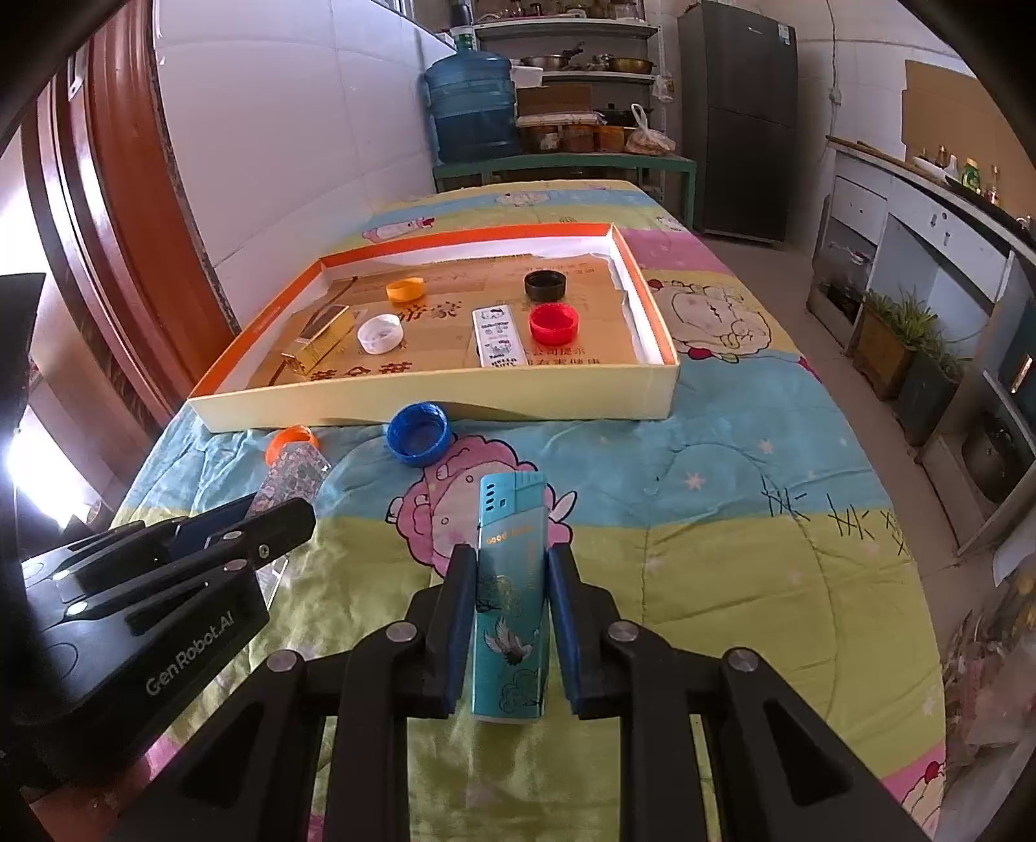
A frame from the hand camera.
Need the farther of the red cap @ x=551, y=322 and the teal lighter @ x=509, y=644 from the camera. The red cap
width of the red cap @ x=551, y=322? Approx. 0.030 m
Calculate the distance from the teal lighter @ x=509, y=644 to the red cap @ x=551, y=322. Approx. 0.198 m
